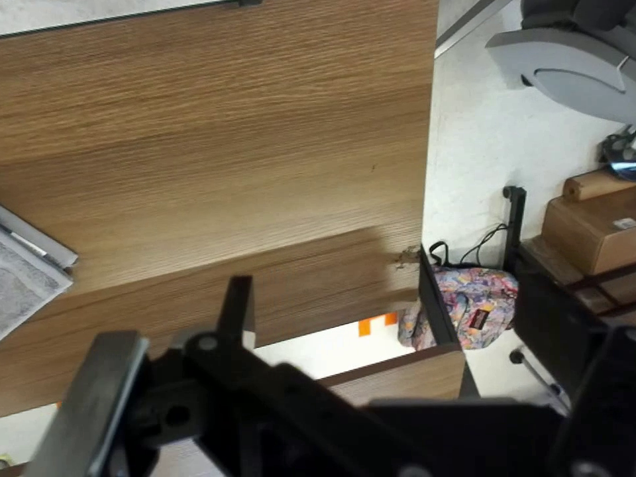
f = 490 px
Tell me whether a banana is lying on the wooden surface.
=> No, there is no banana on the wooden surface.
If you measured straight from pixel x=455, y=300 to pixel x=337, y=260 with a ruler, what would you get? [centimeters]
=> The distance separating pixel x=455, y=300 and pixel x=337, y=260 is roughly 109 centimetres.
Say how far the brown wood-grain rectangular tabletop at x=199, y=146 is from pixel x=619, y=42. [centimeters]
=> The brown wood-grain rectangular tabletop at x=199, y=146 and pixel x=619, y=42 are 54 centimetres apart.
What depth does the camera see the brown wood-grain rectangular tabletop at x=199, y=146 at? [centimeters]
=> The brown wood-grain rectangular tabletop at x=199, y=146 has a depth from the camera of 48 centimetres.
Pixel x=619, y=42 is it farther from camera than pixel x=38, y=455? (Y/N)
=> Y
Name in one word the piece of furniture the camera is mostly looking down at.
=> Desk
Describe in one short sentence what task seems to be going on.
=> No clear task is under way; the gripper is just held above a mostly empty surface.
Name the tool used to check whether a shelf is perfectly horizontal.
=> A spirit level
